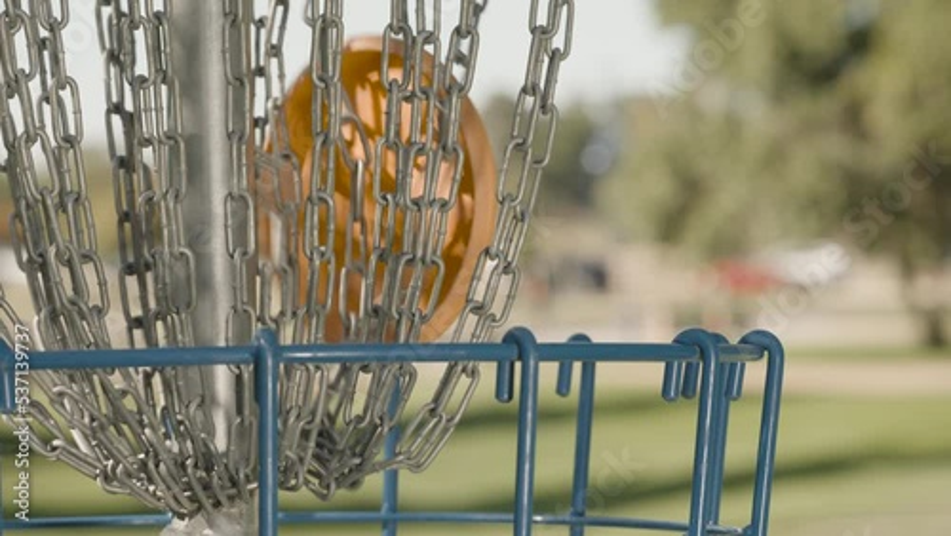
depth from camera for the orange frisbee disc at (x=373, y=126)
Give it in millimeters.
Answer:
1554 millimeters
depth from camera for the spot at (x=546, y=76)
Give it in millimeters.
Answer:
1382 millimeters
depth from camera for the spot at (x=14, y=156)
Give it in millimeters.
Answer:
1363 millimeters
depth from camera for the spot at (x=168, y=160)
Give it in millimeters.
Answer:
1359 millimeters
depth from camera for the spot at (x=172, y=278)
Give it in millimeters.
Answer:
1372 millimeters
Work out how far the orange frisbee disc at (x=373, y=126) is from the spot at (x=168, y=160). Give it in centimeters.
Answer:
23.0 centimeters
